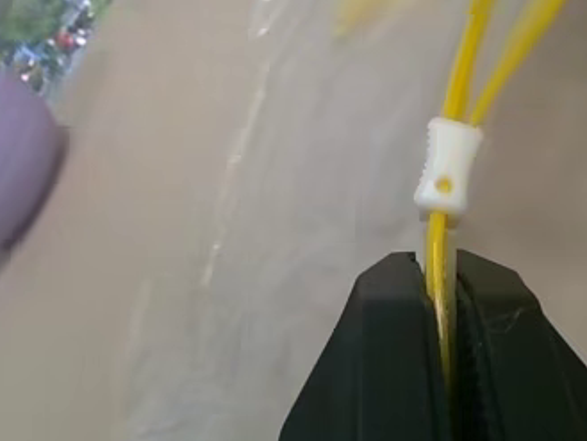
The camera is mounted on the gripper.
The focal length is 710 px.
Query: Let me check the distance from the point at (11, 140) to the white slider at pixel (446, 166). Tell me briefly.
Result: 0.331 meters or so.
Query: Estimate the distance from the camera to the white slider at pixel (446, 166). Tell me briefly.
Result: 0.101 meters.
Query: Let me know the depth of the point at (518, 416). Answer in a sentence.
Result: It's about 0.062 meters away.
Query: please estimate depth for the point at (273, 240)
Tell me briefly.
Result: 0.182 meters or so.
